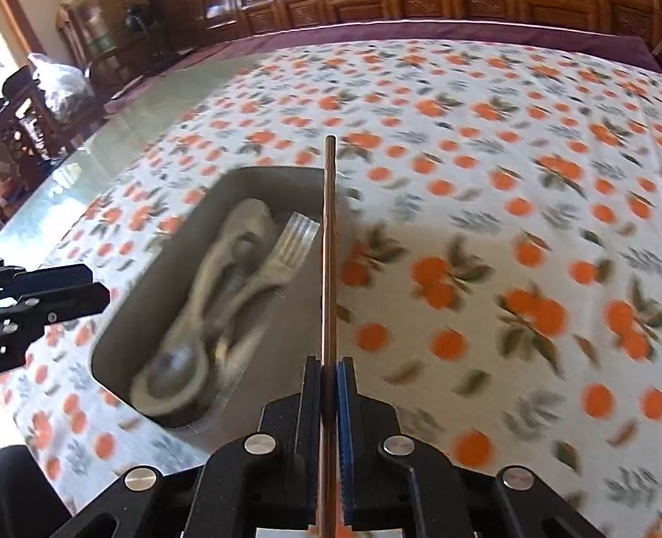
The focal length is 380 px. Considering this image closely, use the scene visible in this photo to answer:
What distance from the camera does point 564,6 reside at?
793 millimetres

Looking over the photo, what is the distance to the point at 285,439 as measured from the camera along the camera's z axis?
0.270ft

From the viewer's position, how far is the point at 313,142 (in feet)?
1.370

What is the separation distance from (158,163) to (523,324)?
0.508 m

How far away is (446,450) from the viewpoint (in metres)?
0.183

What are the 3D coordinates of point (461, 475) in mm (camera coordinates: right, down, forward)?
(28, 44, 70)

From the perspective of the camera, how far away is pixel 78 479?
21.3cm

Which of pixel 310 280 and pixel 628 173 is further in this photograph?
pixel 628 173

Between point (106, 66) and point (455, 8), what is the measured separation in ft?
4.976

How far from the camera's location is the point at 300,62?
63.7cm

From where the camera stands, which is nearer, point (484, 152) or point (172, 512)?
point (172, 512)

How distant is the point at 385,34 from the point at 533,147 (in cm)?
88.0

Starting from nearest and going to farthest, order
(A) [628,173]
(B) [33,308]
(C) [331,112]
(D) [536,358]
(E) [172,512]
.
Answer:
(E) [172,512], (B) [33,308], (D) [536,358], (A) [628,173], (C) [331,112]

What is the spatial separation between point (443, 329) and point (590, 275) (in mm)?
117

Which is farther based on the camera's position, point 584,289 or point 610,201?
point 610,201

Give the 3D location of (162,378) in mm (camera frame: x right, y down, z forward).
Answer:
(-114, 74, 234)

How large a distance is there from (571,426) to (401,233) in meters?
0.187

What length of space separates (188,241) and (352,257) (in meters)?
0.132

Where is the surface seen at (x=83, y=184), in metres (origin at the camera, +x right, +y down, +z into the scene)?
(-0.439, -0.152, 0.566)

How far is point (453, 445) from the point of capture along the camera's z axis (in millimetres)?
184

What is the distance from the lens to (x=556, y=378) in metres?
0.189

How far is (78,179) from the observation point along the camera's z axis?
0.592m

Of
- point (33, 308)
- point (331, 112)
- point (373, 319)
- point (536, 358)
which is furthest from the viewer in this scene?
point (331, 112)
